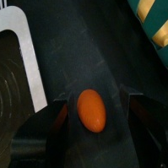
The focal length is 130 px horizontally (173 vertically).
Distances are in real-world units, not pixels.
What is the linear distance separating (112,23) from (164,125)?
0.448 ft

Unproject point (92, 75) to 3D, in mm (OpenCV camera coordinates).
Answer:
(11, -8, 173)

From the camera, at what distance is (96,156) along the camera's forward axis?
160 mm

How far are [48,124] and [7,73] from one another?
96mm

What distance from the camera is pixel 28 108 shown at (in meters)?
0.145

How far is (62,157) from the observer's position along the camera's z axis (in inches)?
4.22

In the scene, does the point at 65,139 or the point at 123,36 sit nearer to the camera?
the point at 65,139

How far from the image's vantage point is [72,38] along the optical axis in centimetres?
17.9

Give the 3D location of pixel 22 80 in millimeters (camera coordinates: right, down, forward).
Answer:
(-67, -3, 148)

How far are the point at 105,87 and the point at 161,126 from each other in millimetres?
101

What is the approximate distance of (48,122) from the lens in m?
0.084

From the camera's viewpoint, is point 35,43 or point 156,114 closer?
point 156,114

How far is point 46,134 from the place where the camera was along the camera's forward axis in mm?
75

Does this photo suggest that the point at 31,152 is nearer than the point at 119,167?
Yes

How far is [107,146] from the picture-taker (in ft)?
0.529

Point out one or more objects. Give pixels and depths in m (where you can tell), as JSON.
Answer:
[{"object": "black table", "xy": [75, 46], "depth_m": 0.178}, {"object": "teal basket", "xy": [150, 3]}, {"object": "carrot", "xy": [91, 110], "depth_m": 0.145}]

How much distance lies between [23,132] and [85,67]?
0.111m

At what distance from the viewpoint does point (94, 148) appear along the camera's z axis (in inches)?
6.35
